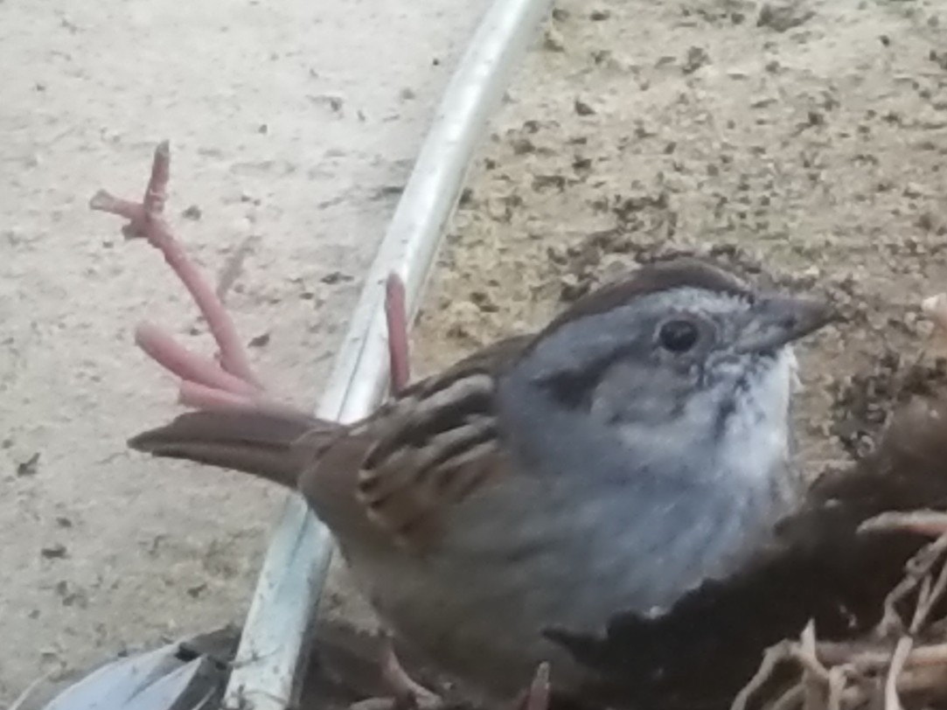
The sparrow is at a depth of 20 in.
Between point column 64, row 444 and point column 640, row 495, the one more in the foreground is point column 640, row 495.
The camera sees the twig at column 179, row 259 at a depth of 22 in.
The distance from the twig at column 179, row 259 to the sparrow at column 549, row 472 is 3 in.
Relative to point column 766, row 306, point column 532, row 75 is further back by 6 in.
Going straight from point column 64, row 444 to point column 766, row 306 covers 6 in.
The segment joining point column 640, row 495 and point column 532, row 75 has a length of 6 in.
